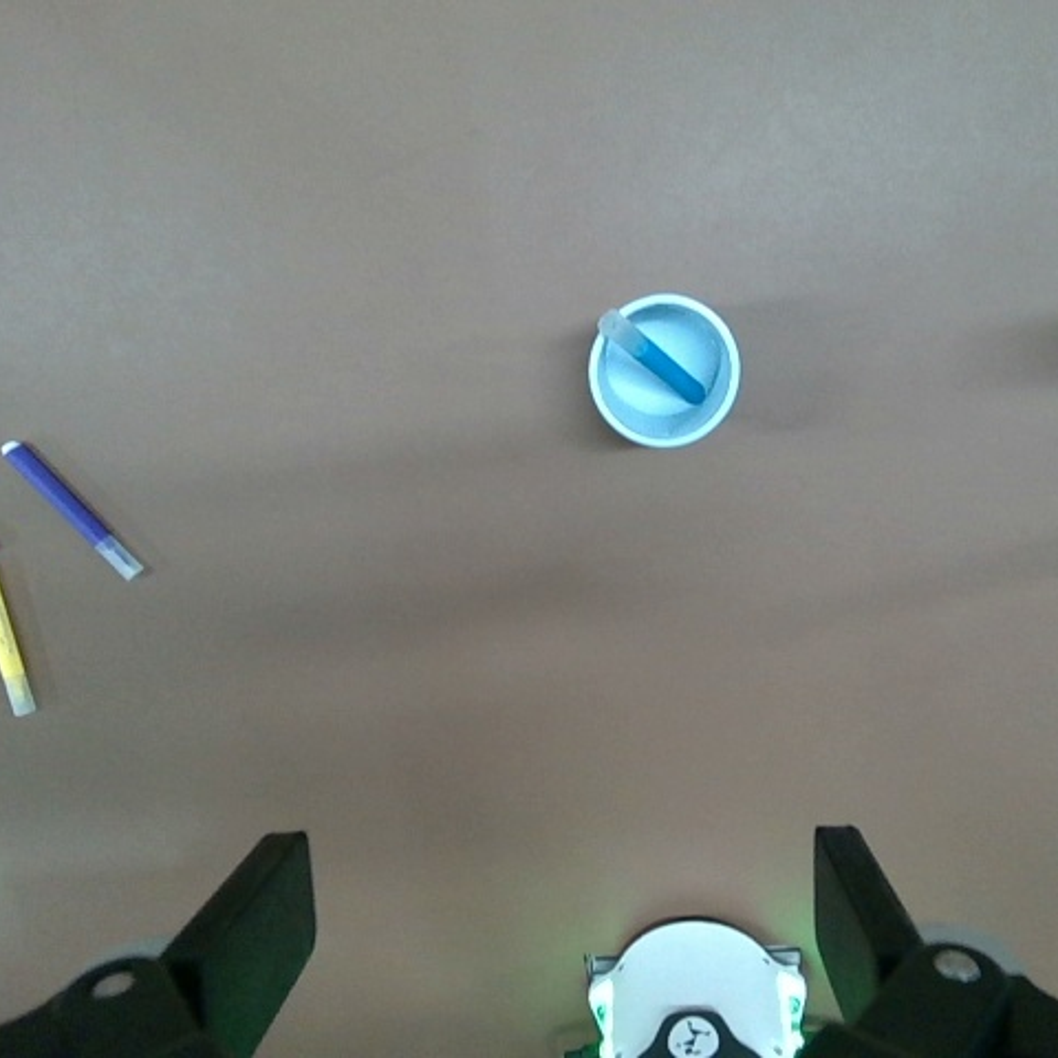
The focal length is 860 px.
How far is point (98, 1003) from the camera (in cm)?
9.9
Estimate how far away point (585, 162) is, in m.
0.567
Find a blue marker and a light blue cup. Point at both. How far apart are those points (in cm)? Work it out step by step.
Blue marker: pixel (25, 461), depth ≈ 63.7 cm
Light blue cup: pixel (638, 402), depth ≈ 60.2 cm
Gap in the image plane ≈ 46.3 cm
Depth gap = 63.7 - 60.2 = 3.5 cm
Total distance = sqrt(gap in the image plane^2 + depth gap^2) = sqrt(46.3^2 + 3.5^2) = 46.4 cm
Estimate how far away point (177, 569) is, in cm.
66.6
